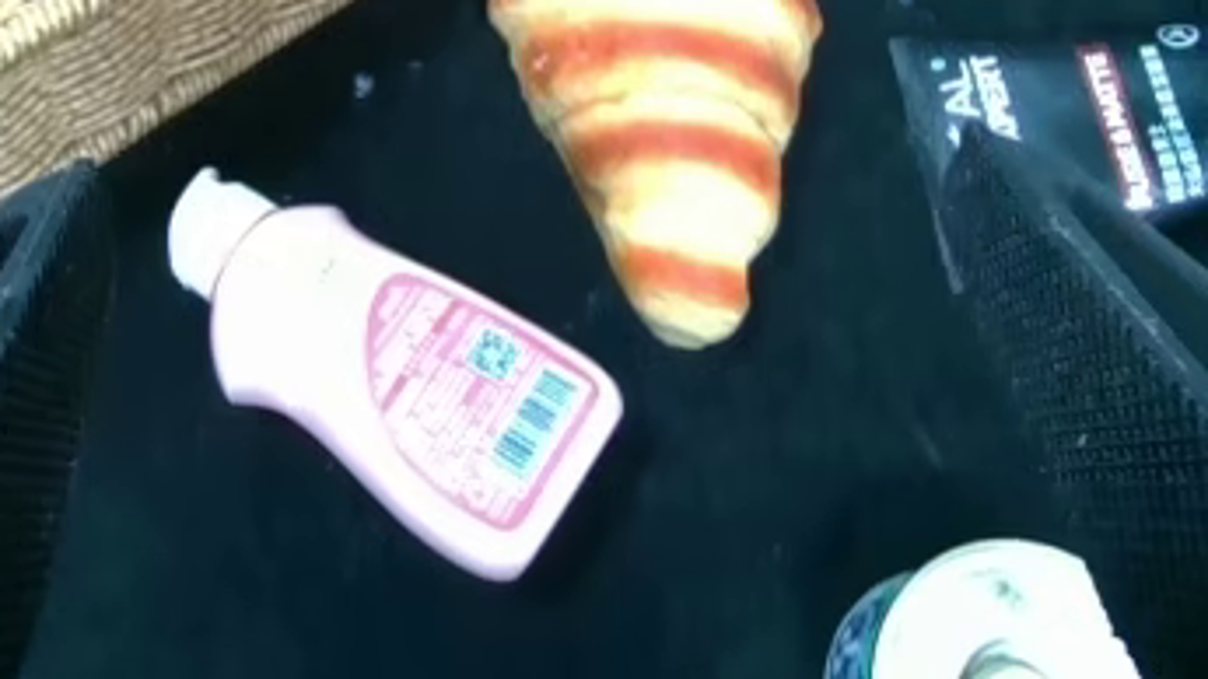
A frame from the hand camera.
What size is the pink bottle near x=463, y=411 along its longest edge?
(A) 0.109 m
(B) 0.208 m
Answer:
A
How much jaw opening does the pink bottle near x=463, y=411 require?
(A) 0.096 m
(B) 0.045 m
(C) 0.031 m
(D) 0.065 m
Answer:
B
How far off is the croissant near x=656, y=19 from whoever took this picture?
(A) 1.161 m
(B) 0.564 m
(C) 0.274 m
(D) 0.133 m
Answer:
C
